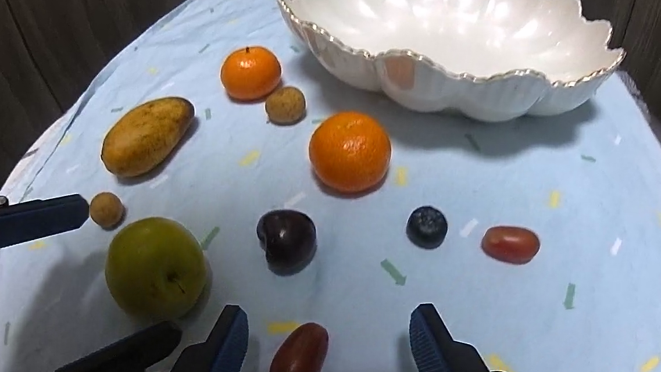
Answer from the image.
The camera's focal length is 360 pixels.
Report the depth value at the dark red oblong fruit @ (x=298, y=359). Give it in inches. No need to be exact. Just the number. 5
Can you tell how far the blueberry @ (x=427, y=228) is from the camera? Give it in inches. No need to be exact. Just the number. 7
